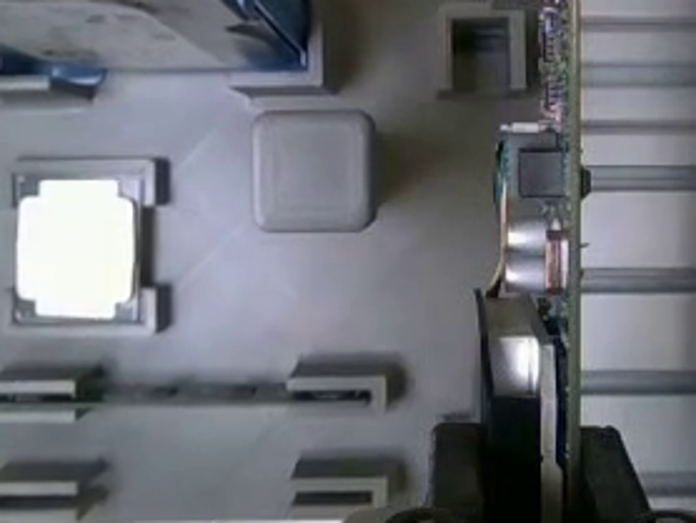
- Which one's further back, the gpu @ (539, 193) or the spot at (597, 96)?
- the spot at (597, 96)
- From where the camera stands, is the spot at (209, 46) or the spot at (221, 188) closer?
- the spot at (209, 46)
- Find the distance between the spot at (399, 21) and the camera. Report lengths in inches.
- around 14.4 inches
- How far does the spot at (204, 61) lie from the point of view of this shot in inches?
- around 13.7 inches
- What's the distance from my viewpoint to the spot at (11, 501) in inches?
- around 14.9 inches
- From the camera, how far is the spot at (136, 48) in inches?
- around 12.7 inches
